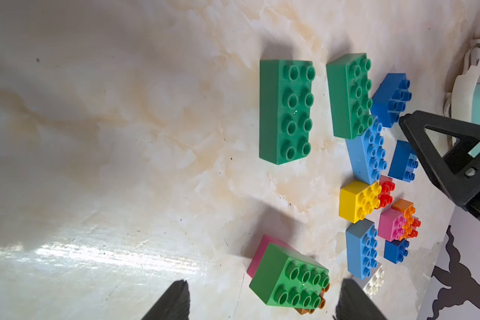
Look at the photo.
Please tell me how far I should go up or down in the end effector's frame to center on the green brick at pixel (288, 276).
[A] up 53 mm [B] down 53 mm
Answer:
B
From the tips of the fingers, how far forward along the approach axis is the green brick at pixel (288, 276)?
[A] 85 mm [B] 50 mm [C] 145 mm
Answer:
B
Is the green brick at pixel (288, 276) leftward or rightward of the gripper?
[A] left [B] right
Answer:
B
